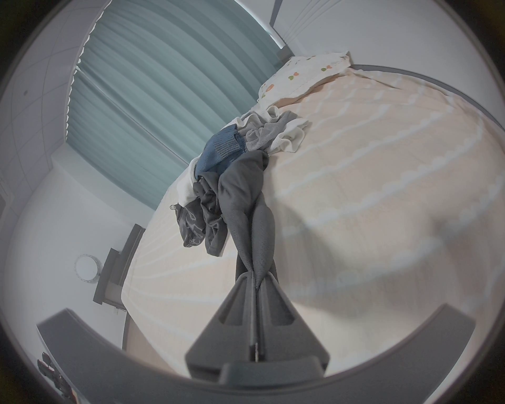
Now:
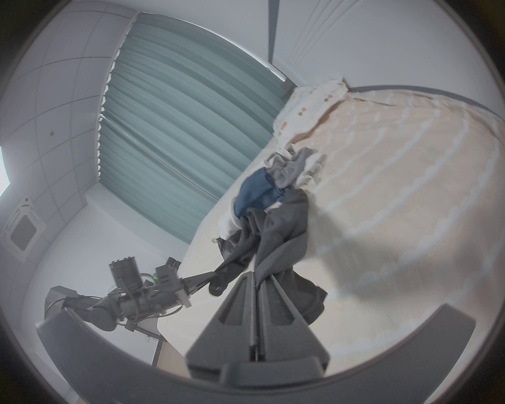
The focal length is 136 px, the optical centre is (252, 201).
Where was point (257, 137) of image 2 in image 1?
[240, 103]
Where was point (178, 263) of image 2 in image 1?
[143, 230]
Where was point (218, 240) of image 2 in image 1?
[176, 206]
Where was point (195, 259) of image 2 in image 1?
[157, 227]
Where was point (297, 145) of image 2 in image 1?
[281, 109]
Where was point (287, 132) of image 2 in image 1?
[272, 95]
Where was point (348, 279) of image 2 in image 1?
[320, 277]
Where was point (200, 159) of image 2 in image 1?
[174, 118]
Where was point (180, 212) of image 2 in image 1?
[149, 176]
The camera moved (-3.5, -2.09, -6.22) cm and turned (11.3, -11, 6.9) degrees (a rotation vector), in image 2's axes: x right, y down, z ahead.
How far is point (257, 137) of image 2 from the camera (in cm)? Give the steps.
Match in image 1: (240, 103)
Lens distortion: too large to triangulate
Estimated depth ~ 148.1 cm
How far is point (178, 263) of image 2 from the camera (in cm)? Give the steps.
Match in image 1: (143, 230)
Lens distortion: too large to triangulate
Estimated depth ~ 250.2 cm
